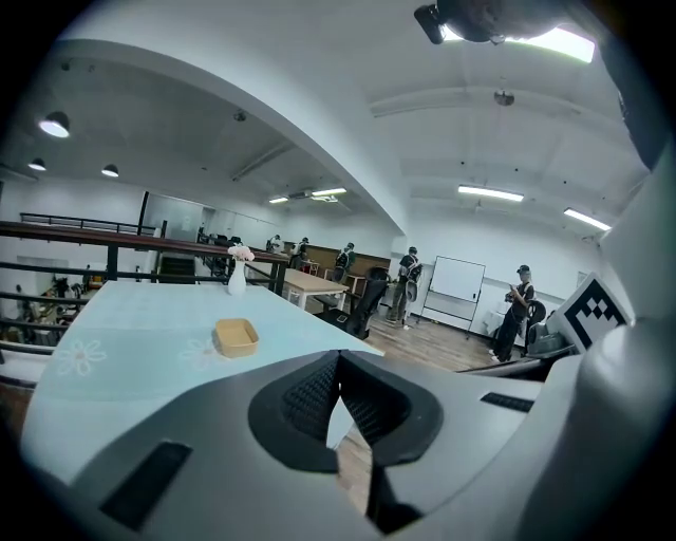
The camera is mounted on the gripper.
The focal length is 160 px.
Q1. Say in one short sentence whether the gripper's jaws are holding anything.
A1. The gripper's jaws are empty.

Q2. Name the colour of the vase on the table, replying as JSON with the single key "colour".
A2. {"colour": "white"}

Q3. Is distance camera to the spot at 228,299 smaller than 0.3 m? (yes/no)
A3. No.

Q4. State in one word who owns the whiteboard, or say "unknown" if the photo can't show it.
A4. Unknown

